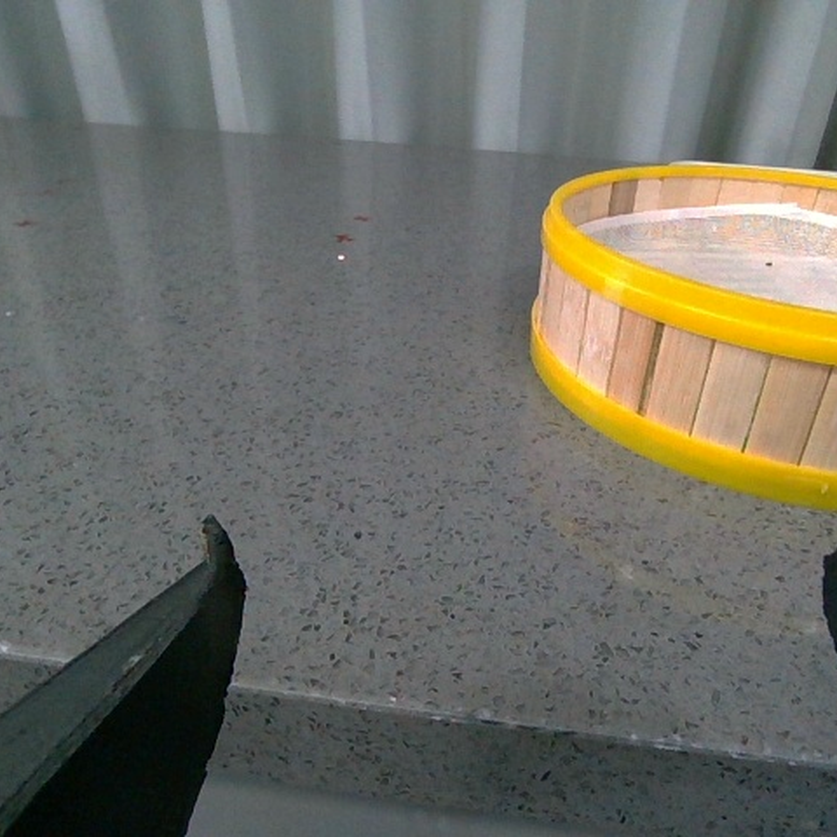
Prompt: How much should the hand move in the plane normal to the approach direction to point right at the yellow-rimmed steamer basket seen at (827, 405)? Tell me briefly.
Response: Move the gripper 10.4 centimetres right and 3.2 centimetres down.

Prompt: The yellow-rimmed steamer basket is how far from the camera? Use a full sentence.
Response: The yellow-rimmed steamer basket is at a depth of 21.5 centimetres.

